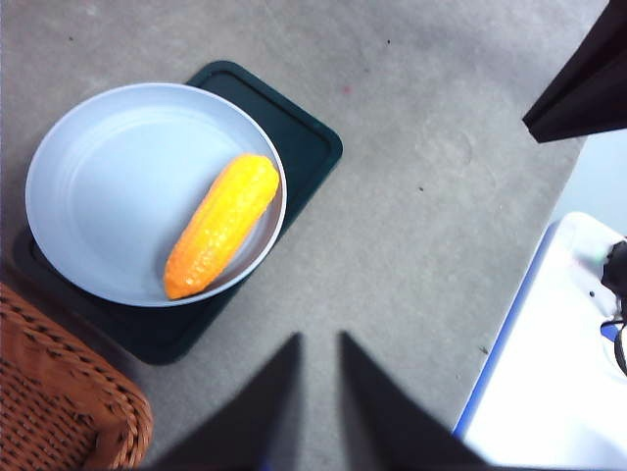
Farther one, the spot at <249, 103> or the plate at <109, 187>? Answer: spot at <249, 103>
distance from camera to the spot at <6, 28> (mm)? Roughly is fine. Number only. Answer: 430
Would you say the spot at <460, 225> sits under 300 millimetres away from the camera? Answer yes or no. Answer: no
